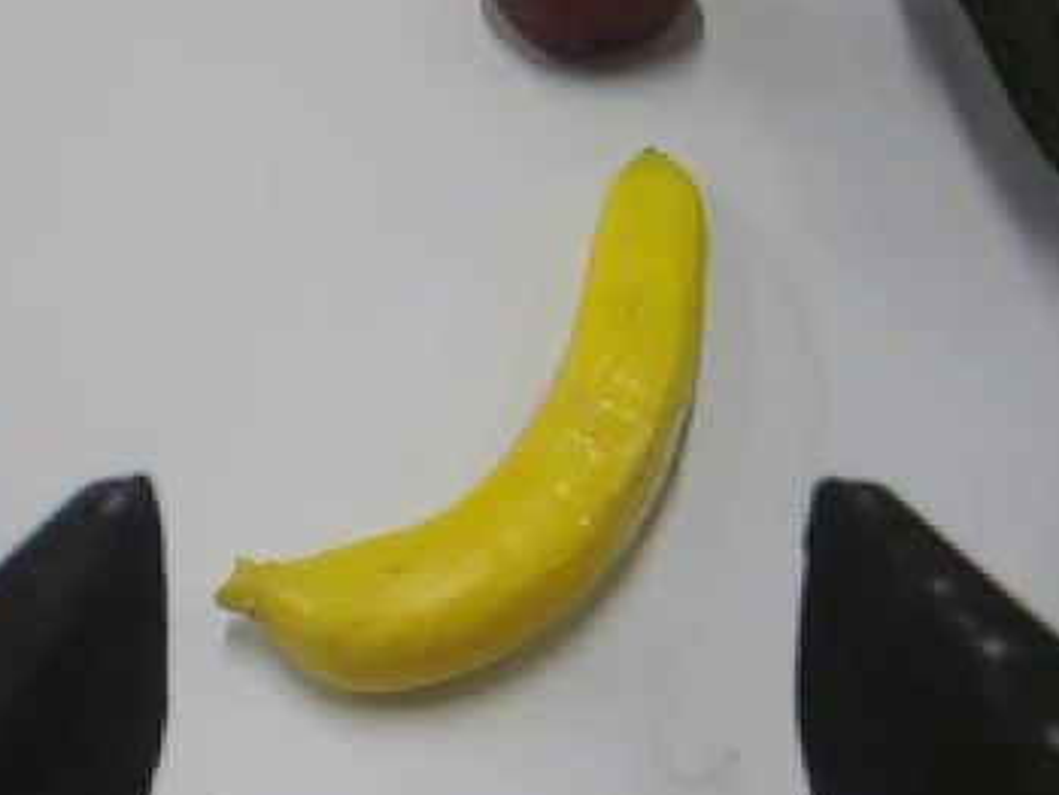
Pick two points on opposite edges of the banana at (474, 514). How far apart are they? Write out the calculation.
Physical span ~ 14.5 cm
Opposite edges: (316, 675), (706, 279)
Span in pixels = sqrt((706 - 316)**2 + (675 - 279)**2) = 556 px
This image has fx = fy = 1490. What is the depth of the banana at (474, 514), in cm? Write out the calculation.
Depth = focal length * physical span / span in pixels = 1490 * 14.5 / 556 = 38.9 cm
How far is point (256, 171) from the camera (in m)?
0.460
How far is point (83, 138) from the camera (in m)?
0.469
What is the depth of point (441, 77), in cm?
48.7
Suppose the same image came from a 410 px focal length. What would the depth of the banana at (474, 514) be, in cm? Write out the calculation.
Depth = focal length * physical span / span in pixels = 410 * 14.5 / 556 = 10.7 cm
